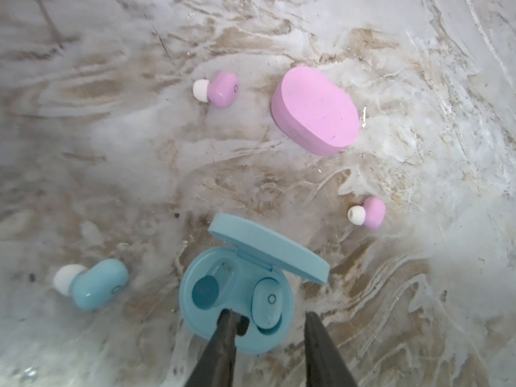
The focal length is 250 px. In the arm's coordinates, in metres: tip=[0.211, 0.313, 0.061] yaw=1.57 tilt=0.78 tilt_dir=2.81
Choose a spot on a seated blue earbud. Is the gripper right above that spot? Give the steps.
Seated blue earbud: at (267, 301)
Where the gripper would land: (248, 311)
Gap right in the image ≈ 0.010 m
Gap up in the image ≈ 0.003 m
Image right, in the arm's axes = (cos(yaw), sin(yaw)) = (cos(1.57), sin(1.57)) = (0.001, 1.000)
Image up, in the arm's axes = (-sin(yaw), cos(yaw)) = (-1.000, 0.001)
Move = gap right * image right + gap up * image up = 0.010 * (0.001, 1.000) + 0.003 * (-1.000, 0.001) = (-0.003, 0.010) m
Target = tip + move = (0.211, 0.313) + (-0.003, 0.010) = (0.208, 0.323) m
Distance to move = sqrt((-0.003)^2 + 0.010^2) = 0.010 m
Lined up (within 0.02 m)? 0.010 < 0.02, so yes
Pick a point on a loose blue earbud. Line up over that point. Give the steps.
Loose blue earbud: at (99, 283)
Where the gripper would land: (248, 311)
Gap right in the image ≈ -0.065 m
Gap up in the image ≈ 0.014 m
Image right, in the arm's axes = (cos(yaw), sin(yaw)) = (cos(1.57), sin(1.57)) = (0.001, 1.000)
Image up, in the arm's axes = (-sin(yaw), cos(yaw)) = (-1.000, 0.001)
Move = gap right * image right + gap up * image up = -0.065 * (0.001, 1.000) + 0.014 * (-1.000, 0.001) = (-0.014, -0.065) m
Target = tip + move = (0.211, 0.313) + (-0.014, -0.065) = (0.197, 0.248) m
Distance to move = sqrt((-0.014)^2 + (-0.065)^2) = 0.066 m
Already lined up (within 0.02 m)? 0.066 >= 0.02, so no
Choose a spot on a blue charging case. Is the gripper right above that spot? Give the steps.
Blue charging case: at (267, 248)
Where the gripper would land: (248, 311)
Gap right in the image ≈ -0.001 m
Gap up in the image ≈ 0.027 m
Image right, in the arm's axes = (cos(yaw), sin(yaw)) = (cos(1.57), sin(1.57)) = (0.001, 1.000)
Image up, in the arm's axes = (-sin(yaw), cos(yaw)) = (-1.000, 0.001)
Move = gap right * image right + gap up * image up = -0.001 * (0.001, 1.000) + 0.027 * (-1.000, 0.001) = (-0.027, -0.001) m
Target = tip + move = (0.211, 0.313) + (-0.027, -0.001) = (0.184, 0.312) m
Distance to move = sqrt((-0.027)^2 + (-0.001)^2) = 0.027 m
Lined up (within 0.02 m)? 0.027 >= 0.02, so no
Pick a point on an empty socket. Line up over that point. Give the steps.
Empty socket: at (205, 292)
Where the gripper would land: (248, 311)
Gap right in the image ≈ -0.021 m
Gap up in the image ≈ 0.008 m
Image right, in the arm's axes = (cos(yaw), sin(yaw)) = (cos(1.57), sin(1.57)) = (0.001, 1.000)
Image up, in the arm's axes = (-sin(yaw), cos(yaw)) = (-1.000, 0.001)
Move = gap right * image right + gap up * image up = -0.021 * (0.001, 1.000) + 0.008 * (-1.000, 0.001) = (-0.008, -0.021) m
Target = tip + move = (0.211, 0.313) + (-0.008, -0.021) = (0.203, 0.292) m
Distance to move = sqrt((-0.008)^2 + (-0.021)^2) = 0.022 m
Already lined up (within 0.02 m)? 0.022 >= 0.02, so no
